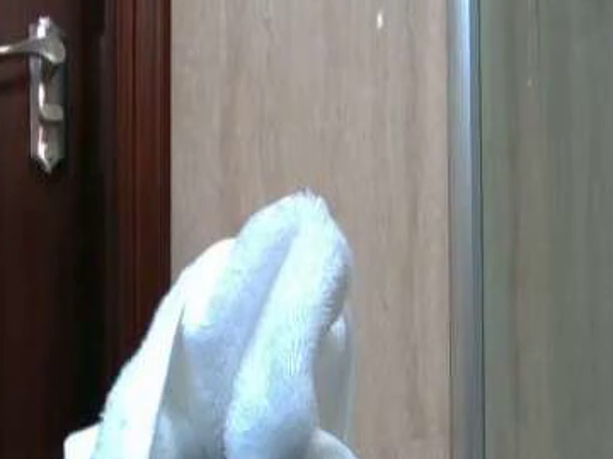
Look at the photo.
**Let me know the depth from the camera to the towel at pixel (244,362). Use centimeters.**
20.7

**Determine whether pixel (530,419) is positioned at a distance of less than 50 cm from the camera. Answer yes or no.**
No.

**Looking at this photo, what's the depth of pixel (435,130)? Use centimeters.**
93.0

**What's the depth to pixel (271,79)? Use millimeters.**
762

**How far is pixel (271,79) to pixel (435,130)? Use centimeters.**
30.1

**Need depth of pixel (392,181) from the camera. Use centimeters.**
86.9

